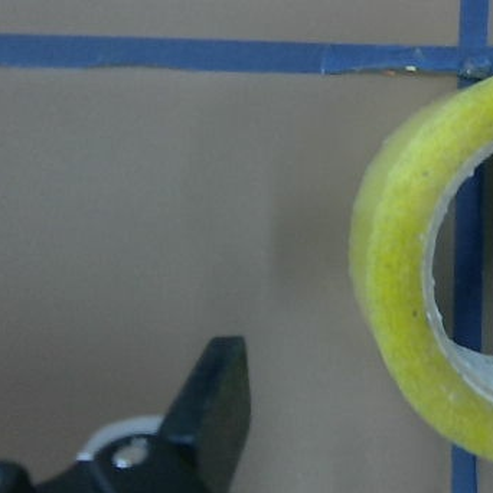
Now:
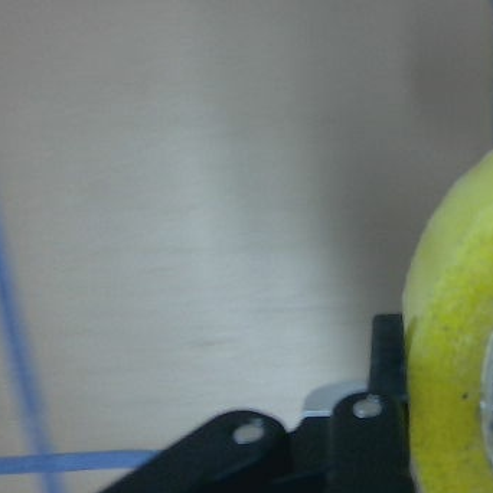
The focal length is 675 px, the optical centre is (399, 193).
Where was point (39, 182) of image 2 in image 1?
out of view
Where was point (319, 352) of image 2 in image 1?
out of view
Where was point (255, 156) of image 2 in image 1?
out of view
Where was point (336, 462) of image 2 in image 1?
on the gripper
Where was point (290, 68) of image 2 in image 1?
out of view
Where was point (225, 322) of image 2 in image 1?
out of view
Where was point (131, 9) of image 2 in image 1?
out of view
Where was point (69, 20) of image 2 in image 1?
out of view
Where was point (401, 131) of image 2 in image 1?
out of view
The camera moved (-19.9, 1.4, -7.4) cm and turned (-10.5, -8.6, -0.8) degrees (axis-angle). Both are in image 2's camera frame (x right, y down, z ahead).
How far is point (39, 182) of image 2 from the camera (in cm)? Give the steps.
Same point in image 1: out of view, so can't triangulate
Depth ~ 29.8 cm
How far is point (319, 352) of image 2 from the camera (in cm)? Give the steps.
Same point in image 1: out of view, so can't triangulate
Depth ~ 32.1 cm
